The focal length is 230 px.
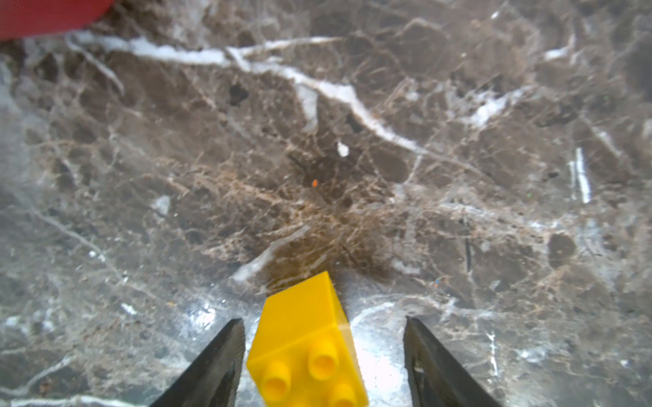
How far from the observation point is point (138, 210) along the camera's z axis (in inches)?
3.93

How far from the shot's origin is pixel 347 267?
0.110 meters

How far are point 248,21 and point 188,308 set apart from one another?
12.1cm

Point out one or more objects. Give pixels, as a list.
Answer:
- yellow brick [303,338]

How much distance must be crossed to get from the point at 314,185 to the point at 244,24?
6.8 cm

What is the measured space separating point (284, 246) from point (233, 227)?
0.024m

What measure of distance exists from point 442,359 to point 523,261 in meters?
0.080

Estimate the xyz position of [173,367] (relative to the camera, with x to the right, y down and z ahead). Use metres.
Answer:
(-0.073, 0.075, 0.111)

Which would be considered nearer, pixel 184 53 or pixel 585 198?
pixel 184 53

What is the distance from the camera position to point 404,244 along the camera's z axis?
0.361ft

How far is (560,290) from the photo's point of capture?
11.9 cm

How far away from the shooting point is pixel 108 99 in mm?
93

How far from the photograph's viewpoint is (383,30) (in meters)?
0.096

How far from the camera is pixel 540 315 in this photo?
120 mm

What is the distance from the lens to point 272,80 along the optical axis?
0.096 metres

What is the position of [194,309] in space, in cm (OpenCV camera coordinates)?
(-6.1, 4.7, 10.8)
